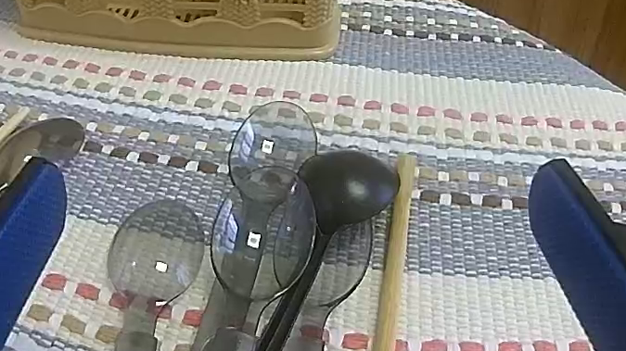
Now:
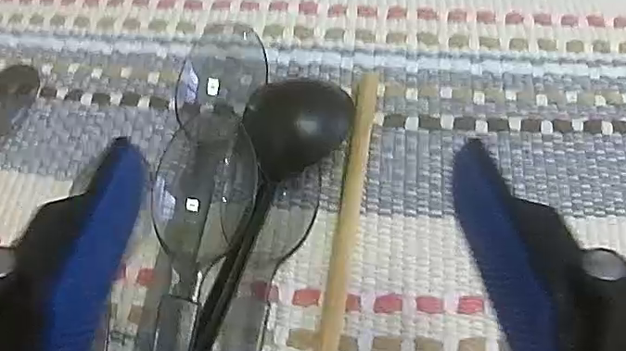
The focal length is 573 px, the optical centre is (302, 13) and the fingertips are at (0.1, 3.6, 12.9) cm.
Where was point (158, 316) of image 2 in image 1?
out of view
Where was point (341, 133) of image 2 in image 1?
[386, 200]
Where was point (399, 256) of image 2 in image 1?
[440, 308]
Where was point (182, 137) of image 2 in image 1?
[234, 195]
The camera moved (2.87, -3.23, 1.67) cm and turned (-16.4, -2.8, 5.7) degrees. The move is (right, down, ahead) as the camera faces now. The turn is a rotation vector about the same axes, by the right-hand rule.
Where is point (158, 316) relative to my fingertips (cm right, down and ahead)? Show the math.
In image 1: out of view, so can't triangulate
Depth ~ 14.3 cm
Right of the camera ~ -4.1 cm
Down from the camera ~ 8.6 cm
From the fingertips = (right, down, depth) - fingertips = (-4.1, 8.6, 14.3) - (0.1, 3.6, 12.9) = (-4.2, 5.0, 1.4) cm
Would the fingertips close on that exact spot? no
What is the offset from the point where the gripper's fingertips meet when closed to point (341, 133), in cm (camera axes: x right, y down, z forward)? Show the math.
In image 1: (386, 200)
Lens distortion: small
Without the rotation = (386, 200) rotated by (16.4, 2.8, -5.7) degrees = (420, 21)
Parallax in y = 21 - 133 = -112 px
Pixels from centre = 21 - 13 = 8 px
Depth = (focal length * move down - pixels from centre * move ahead) / parallax = (573 * (-3.23) - 8 * 1.67) / (-112) = (-1850.79 - 13.36) / (-112) = -1864.15 / (-112) = 16.6 cm
Right of the camera = (x - centre x) * depth / focal length = (341 - 302) * 16.6 / 573 = 1.1 cm
Down from the camera = (y - centre y) * depth / focal length = (133 - 13) * 16.6 / 573 = 3.5 cm
From the fingertips = (right, down, depth) - fingertips = (1.1, 3.5, 16.6) - (0.1, 3.6, 12.9) = (1.0, -0.1, 3.7) cm
Would the fingertips close on that exact spot? no
